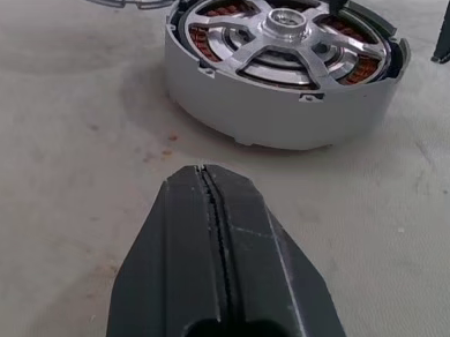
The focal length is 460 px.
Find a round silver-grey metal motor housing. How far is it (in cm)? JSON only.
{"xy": [279, 73], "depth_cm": 16.4}
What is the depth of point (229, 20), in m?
0.182
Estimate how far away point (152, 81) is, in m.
0.194
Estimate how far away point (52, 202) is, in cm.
13.8
